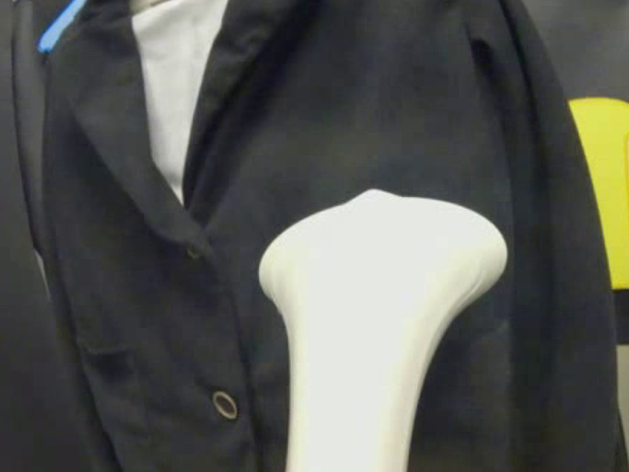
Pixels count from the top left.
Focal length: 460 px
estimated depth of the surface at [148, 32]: 318 mm
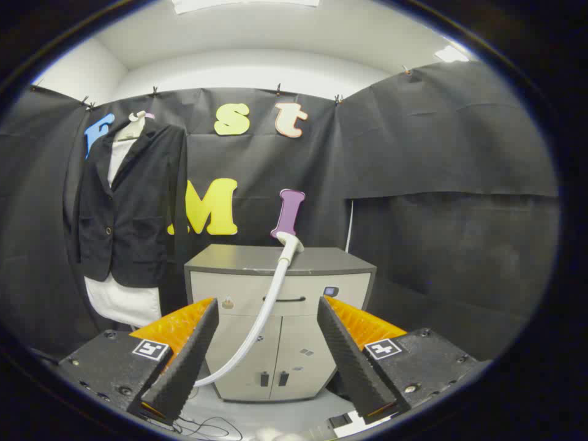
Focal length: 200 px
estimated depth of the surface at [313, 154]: 1005 mm
